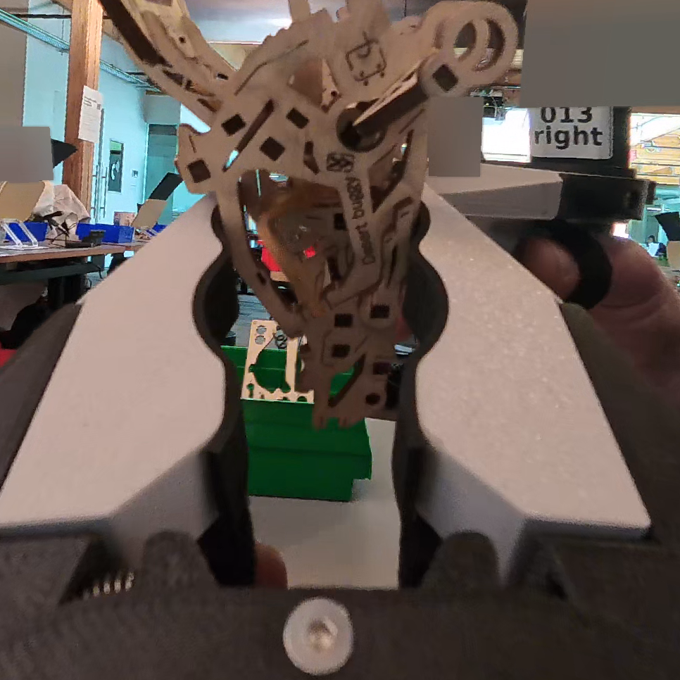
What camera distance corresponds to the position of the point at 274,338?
0.82 m

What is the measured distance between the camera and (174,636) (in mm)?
54

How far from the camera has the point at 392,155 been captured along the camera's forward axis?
0.11 metres

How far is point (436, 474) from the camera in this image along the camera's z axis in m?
0.07

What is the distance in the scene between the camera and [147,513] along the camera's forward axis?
0.223 feet

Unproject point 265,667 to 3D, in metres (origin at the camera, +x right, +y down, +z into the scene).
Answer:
(-0.006, 0.026, 0.053)

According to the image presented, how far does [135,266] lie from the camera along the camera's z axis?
0.324ft

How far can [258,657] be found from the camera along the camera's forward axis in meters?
0.05

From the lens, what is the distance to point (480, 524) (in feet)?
0.23

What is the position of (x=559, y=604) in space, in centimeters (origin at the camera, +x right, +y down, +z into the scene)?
(2.0, 2.3, 5.7)

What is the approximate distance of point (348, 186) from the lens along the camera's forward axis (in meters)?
0.11
